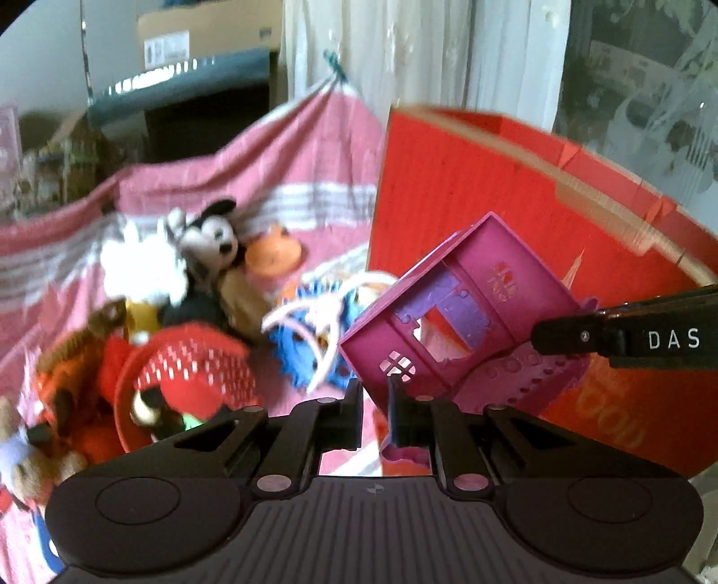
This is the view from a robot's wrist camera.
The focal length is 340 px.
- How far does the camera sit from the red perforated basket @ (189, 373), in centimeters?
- 23.5 cm
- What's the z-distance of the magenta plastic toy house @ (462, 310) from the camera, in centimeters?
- 17.2 cm
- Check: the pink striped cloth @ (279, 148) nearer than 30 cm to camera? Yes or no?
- no
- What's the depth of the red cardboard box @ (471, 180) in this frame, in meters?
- 0.294 m
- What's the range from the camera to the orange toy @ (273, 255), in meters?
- 0.517 m
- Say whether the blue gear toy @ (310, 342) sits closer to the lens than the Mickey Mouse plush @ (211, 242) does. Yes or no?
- yes
